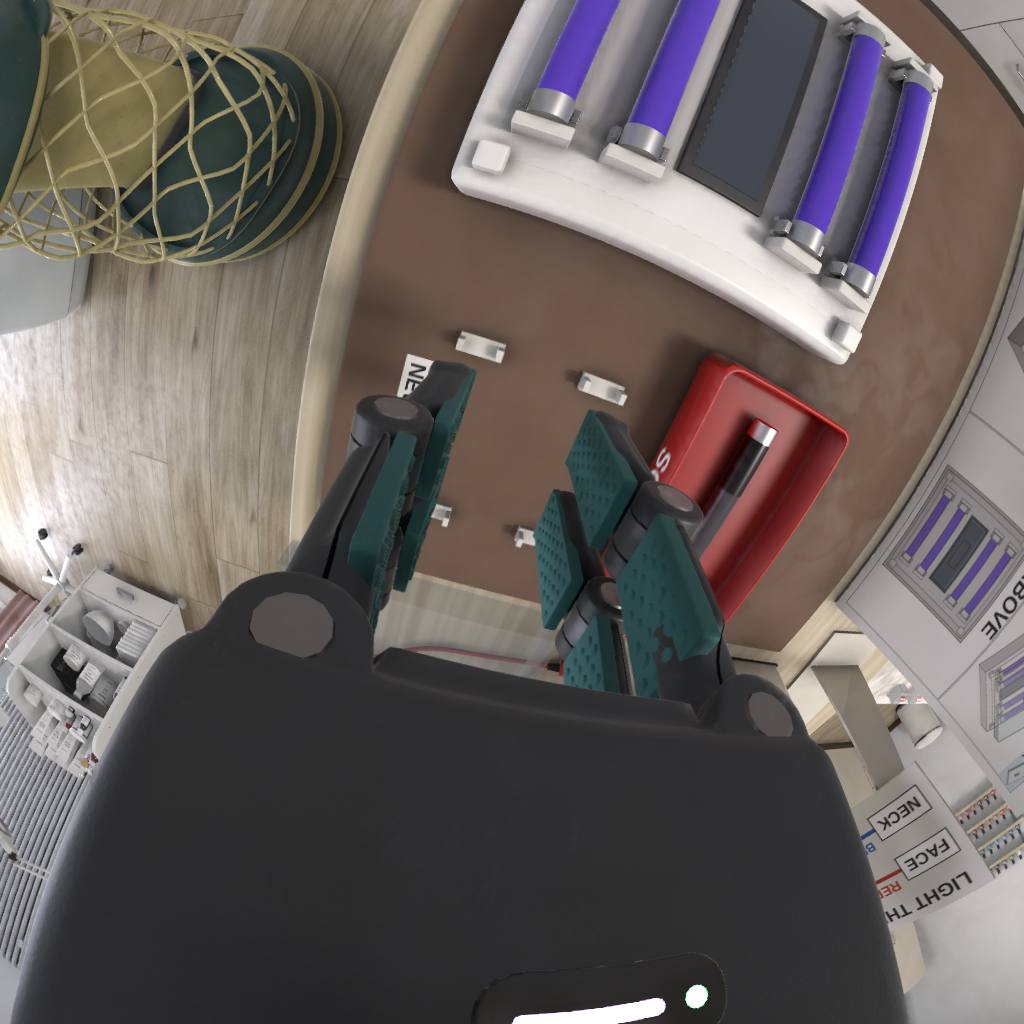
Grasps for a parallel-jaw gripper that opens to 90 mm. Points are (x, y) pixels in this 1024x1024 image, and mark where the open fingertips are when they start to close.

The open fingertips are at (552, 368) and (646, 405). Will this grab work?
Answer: Yes

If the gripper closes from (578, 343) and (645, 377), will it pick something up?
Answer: No

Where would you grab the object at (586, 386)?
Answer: [[583, 346], [614, 422]]

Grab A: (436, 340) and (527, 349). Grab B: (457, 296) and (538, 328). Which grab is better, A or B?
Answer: A

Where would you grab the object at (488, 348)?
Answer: [[430, 319], [529, 372]]

